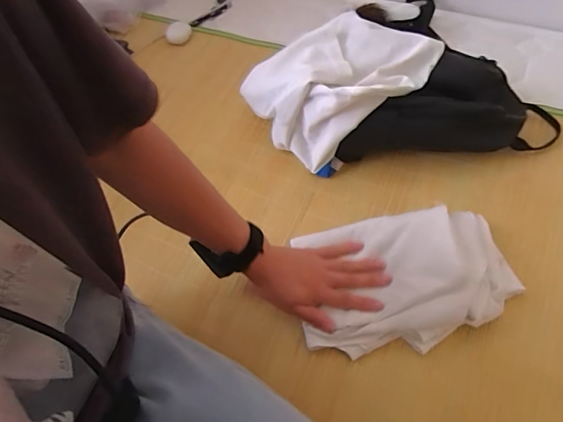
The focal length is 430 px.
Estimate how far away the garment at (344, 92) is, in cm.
69.3
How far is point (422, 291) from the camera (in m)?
0.514
